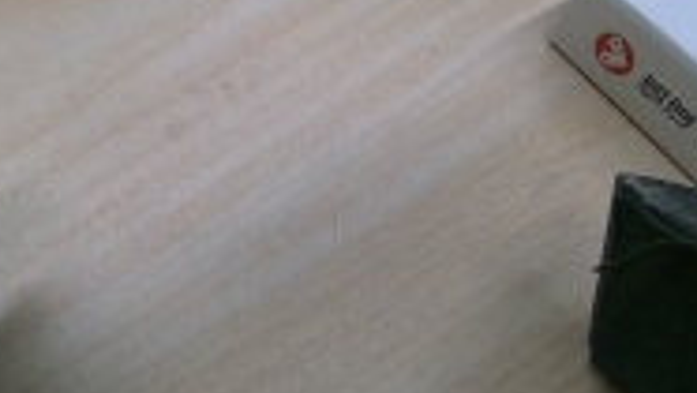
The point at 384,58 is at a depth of 12 centimetres.
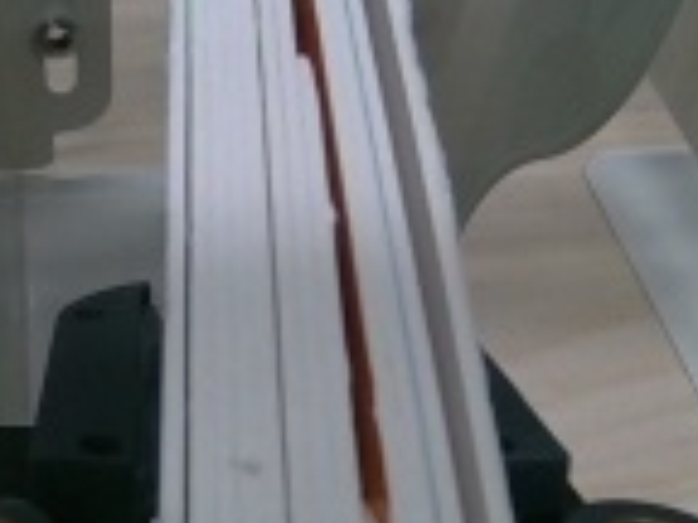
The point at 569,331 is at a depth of 23 centimetres.
